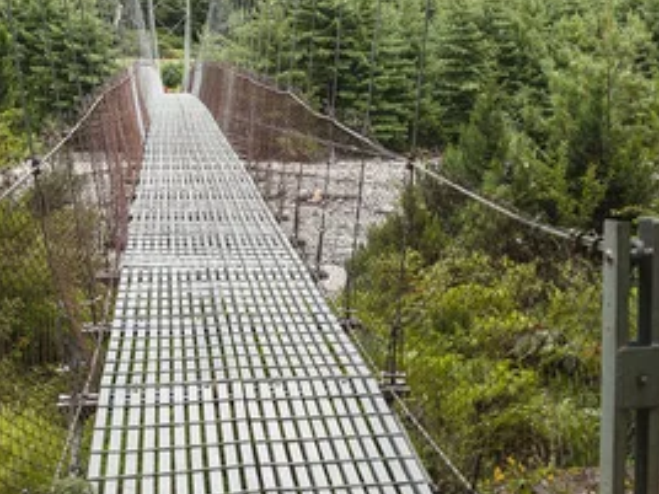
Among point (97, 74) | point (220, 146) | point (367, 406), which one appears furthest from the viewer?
point (97, 74)

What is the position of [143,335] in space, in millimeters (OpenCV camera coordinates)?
(-848, 409, 4605)

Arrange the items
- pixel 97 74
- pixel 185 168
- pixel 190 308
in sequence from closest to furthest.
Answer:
pixel 190 308 < pixel 185 168 < pixel 97 74

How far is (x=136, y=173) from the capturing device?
9533 millimetres

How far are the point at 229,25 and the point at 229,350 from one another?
19.1 metres

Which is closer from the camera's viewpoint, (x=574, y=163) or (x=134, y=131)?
(x=574, y=163)

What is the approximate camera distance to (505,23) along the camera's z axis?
18371 millimetres

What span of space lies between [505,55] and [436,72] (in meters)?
2.01

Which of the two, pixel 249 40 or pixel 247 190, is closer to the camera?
pixel 247 190

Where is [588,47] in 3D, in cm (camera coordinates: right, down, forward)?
(321, -248, 1135)

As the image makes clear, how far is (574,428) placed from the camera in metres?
4.24

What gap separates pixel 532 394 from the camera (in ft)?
16.0

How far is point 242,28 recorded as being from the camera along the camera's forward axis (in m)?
19.4

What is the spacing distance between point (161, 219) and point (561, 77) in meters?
3.99

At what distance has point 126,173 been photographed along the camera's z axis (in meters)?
8.55

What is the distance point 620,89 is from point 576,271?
304 centimetres

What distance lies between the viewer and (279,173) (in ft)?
28.7

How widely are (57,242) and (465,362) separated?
235 cm

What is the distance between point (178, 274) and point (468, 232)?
3.02m

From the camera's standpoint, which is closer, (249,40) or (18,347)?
(18,347)

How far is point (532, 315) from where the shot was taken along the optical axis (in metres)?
6.24

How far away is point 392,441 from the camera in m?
3.22

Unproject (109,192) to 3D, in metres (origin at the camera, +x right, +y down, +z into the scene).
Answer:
(-1.50, -0.38, 6.85)
